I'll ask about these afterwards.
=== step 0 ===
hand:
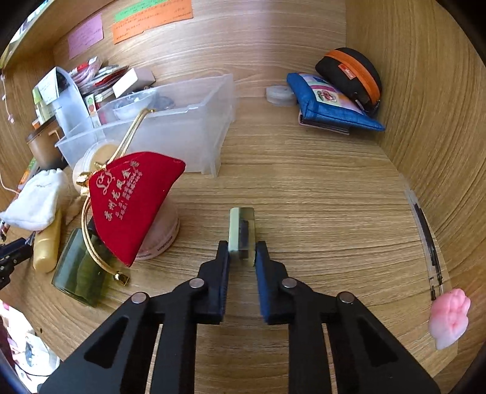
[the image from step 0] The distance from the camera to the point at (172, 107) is 28.3 centimetres.
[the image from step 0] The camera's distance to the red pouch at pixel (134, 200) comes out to 10.2 centimetres.
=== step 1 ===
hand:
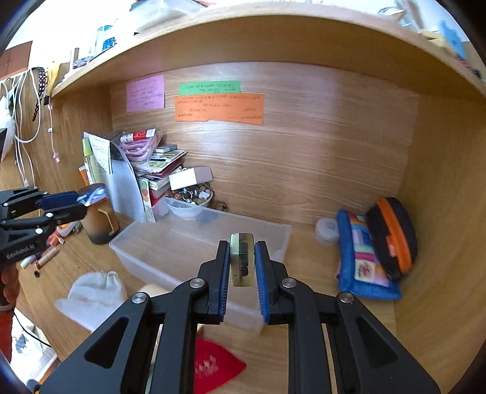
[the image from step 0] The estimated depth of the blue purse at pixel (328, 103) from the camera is 20.0 centimetres.
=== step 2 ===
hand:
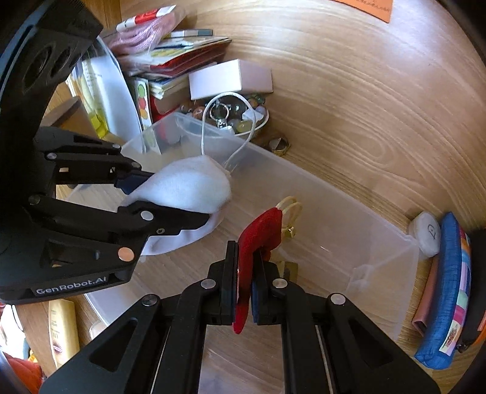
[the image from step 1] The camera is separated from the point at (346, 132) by 29.7 centimetres.
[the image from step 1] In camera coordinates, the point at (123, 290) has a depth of 20.9 centimetres.
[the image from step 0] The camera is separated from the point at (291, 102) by 32.0 centimetres.
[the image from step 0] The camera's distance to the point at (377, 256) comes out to 11.5 centimetres.
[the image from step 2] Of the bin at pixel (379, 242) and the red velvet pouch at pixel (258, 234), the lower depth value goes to the red velvet pouch.
